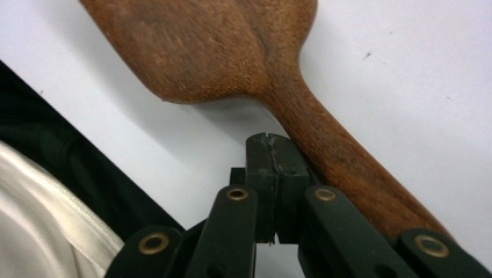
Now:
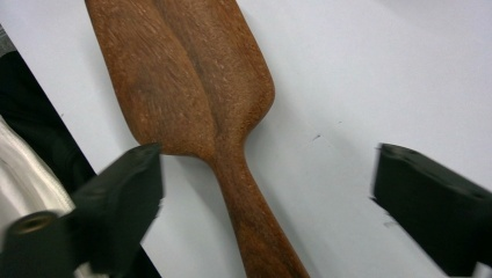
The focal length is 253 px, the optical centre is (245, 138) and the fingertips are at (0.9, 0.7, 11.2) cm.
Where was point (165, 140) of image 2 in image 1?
[197, 81]
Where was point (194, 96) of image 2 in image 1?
[221, 11]
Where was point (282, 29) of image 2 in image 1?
out of view
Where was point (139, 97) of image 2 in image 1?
[145, 32]
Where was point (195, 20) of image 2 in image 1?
out of view
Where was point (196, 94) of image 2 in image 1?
[223, 7]
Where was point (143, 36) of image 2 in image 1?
out of view
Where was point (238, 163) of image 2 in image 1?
[301, 88]
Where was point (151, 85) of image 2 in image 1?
[156, 10]
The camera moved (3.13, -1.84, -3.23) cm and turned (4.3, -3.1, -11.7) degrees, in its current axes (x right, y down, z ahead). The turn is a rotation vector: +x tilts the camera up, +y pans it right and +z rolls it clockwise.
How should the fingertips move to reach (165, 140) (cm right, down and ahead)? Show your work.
Match in image 1: (197, 81)
Lens distortion: small
Without the rotation = (197, 81) rotated by (-4.3, 3.1, 11.7) degrees = (222, 94)
Shift in x = 222 - 165 = 57 px
Pixels from centre = 222 - 245 = -23 px
Depth = (focal length * move right - pixels from centre * move ahead) / shift = (253 * 3.13 - (-23) * (-3.23)) / 57 = (791.89 - 74.29) / 57 = 717.6 / 57 = 12.6 cm
Right of the camera = (x - centre x) * depth / focal length = (165 - 245) * 12.6 / 253 = -4.0 cm
Down from the camera = (y - centre y) * depth / focal length = (140 - 138) * 12.6 / 253 = 0.1 cm
Offset = (right, down, depth) - fingertips = (-4.0, 0.1, 12.6) - (0.9, 0.7, 11.2) = (-4.9, -0.6, 1.4) cm
If I closed now, would that point be between the fingertips? maybe
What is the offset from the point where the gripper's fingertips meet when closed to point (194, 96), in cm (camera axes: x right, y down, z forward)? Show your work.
Match in image 1: (221, 11)
Lens distortion: small
Without the rotation = (221, 11) rotated by (-4.3, 3.1, 11.7) degrees = (259, 33)
Shift in x = 259 - 194 = 65 px
Pixels from centre = 259 - 245 = 14 px
Depth = (focal length * move right - pixels from centre * move ahead) / shift = (253 * 3.13 - 14 * (-3.23)) / 65 = (791.89 - (-45.22)) / 65 = 837.11 / 65 = 12.9 cm
Right of the camera = (x - centre x) * depth / focal length = (194 - 245) * 12.9 / 253 = -2.6 cm
Down from the camera = (y - centre y) * depth / focal length = (96 - 138) * 12.9 / 253 = -2.1 cm
Offset = (right, down, depth) - fingertips = (-2.6, -2.1, 12.9) - (0.9, 0.7, 11.2) = (-3.5, -2.8, 1.7) cm
If I closed now, would that point be between the fingertips? no
